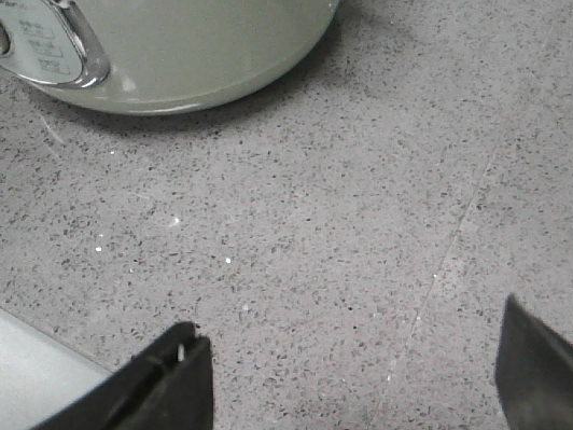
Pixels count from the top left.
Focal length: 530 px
**Question:** Determine how far the end effector tips are from the pale strip at (43, 374).
A. 22 cm
B. 15 cm
C. 33 cm
**Answer:** A.

